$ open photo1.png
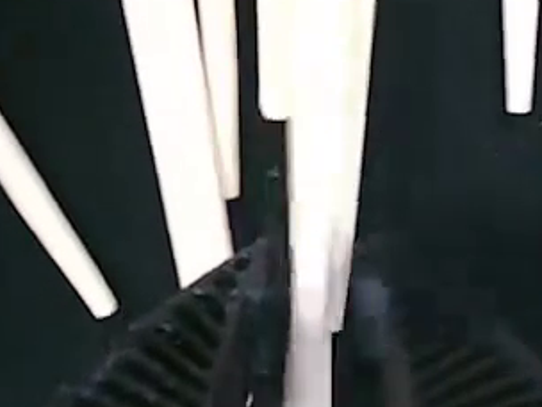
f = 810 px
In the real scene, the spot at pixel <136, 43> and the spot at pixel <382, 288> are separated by six centimetres, point to point.
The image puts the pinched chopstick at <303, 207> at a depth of fourteen centimetres.
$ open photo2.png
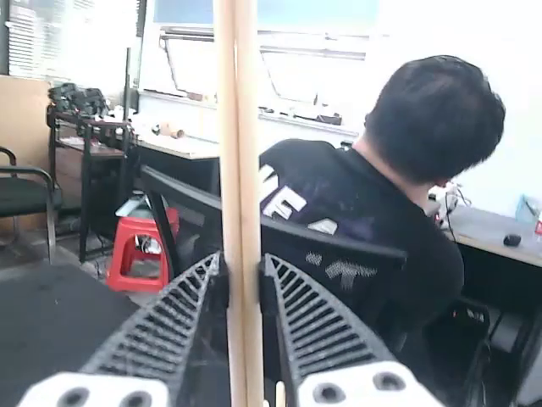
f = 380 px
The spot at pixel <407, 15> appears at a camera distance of one hundred ninety centimetres.
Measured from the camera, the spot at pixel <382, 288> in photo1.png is twelve centimetres away.
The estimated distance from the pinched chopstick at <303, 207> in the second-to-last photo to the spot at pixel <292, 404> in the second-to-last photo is three centimetres.
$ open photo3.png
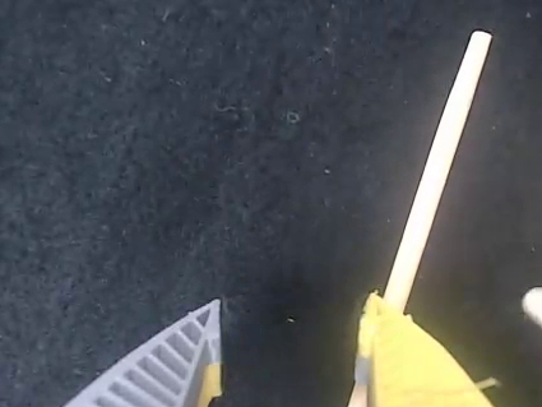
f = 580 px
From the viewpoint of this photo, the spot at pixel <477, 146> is fourteen centimetres away.
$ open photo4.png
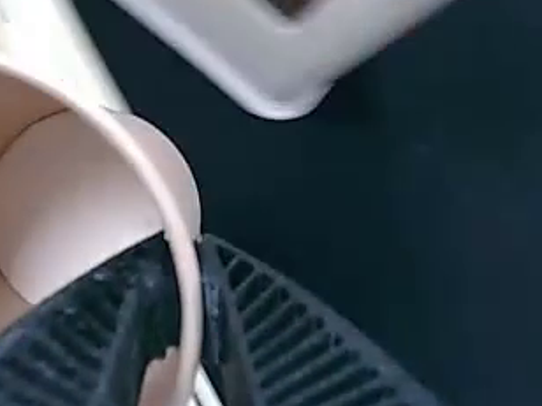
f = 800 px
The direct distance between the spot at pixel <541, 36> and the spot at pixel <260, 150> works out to fifteen centimetres.
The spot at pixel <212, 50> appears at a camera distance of twenty-nine centimetres.
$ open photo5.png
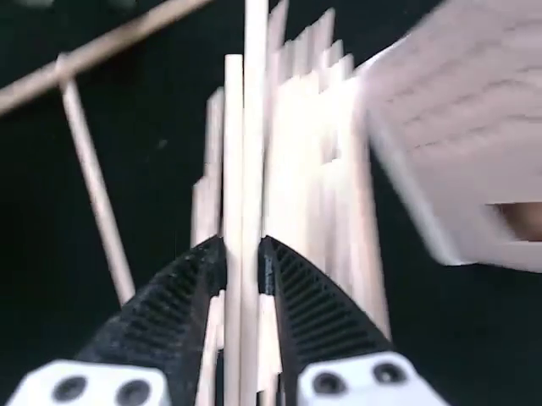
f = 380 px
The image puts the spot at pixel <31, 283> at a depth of nineteen centimetres.
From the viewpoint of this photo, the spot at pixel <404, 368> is eight centimetres away.
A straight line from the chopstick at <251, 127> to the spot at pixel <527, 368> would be twenty-four centimetres long.
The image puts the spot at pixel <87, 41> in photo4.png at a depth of twenty-eight centimetres.
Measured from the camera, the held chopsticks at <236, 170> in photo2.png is twelve centimetres away.
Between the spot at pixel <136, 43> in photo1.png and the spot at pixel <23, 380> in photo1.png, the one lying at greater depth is the spot at pixel <23, 380> in photo1.png.
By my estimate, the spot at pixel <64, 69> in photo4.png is twenty-eight centimetres from the camera.
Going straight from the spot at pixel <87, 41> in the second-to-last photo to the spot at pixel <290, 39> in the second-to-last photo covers eight centimetres.
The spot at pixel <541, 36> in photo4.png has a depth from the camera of thirty-five centimetres.
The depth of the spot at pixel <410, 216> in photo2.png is sixty-six centimetres.
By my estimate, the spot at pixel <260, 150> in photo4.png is thirty centimetres from the camera.
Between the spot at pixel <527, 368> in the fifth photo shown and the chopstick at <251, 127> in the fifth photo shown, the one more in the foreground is the chopstick at <251, 127> in the fifth photo shown.
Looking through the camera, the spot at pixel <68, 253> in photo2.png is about two hundred four centimetres away.
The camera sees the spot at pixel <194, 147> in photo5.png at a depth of twenty-one centimetres.
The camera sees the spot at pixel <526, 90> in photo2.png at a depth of one hundred sixty-five centimetres.
